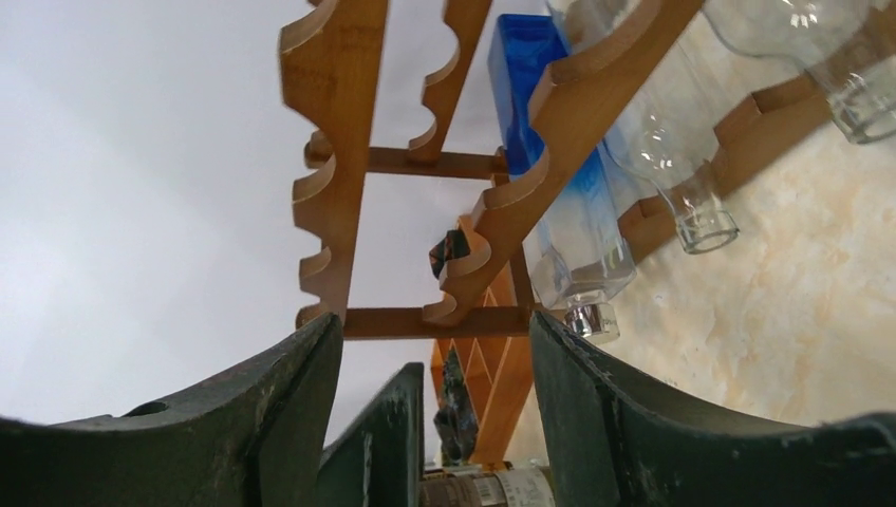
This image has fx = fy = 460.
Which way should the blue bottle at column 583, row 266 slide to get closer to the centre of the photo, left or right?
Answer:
left
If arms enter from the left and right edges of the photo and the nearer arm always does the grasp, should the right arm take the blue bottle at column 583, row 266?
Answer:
yes
